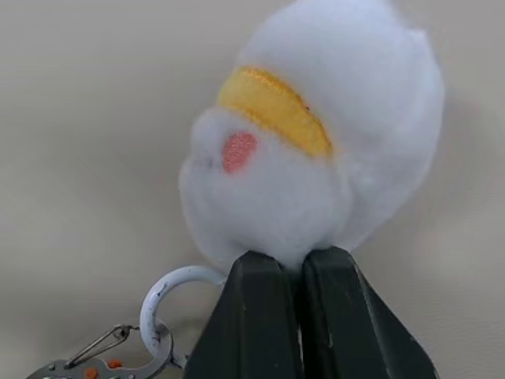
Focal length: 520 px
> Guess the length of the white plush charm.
2.2 inches
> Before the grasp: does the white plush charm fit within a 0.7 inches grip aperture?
no
